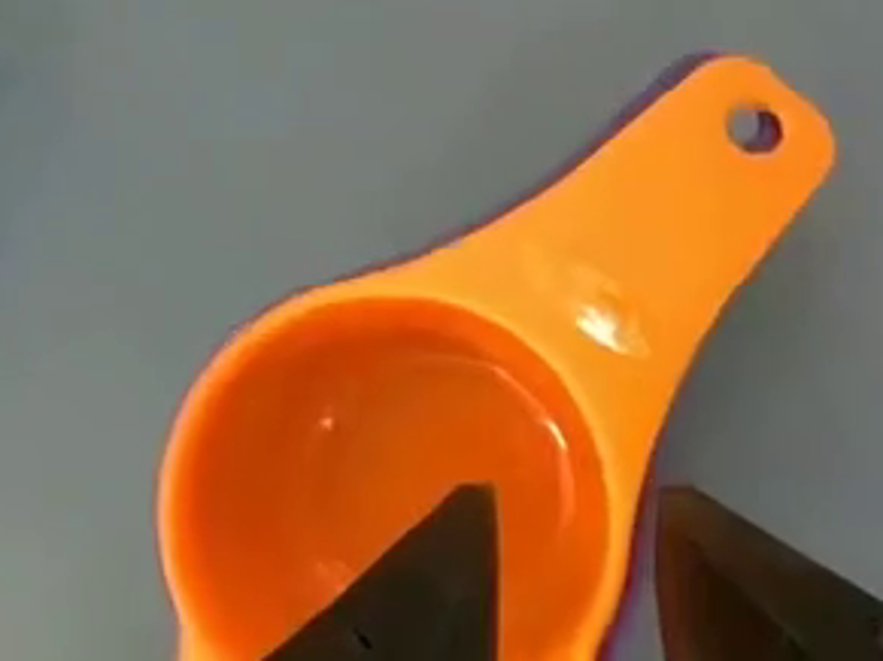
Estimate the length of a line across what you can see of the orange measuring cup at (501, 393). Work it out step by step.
Physical size ≈ 6.3 cm
Opposite edges: (287, 300), (649, 458)
Size in the image = sqrt((649 - 287)^2 + (458 - 300)^2) = 395 px
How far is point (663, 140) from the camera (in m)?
0.16
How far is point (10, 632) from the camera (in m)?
0.23
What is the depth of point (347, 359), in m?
0.18
